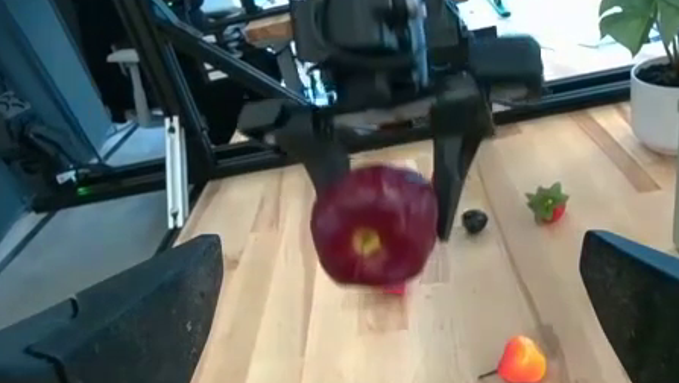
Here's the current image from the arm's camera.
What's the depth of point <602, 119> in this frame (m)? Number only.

0.611

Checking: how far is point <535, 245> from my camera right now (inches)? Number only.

17.7

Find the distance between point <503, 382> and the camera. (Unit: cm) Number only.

34.4

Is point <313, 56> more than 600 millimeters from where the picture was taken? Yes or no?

no

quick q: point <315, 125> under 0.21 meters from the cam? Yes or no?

no

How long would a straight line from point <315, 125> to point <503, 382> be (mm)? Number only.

221

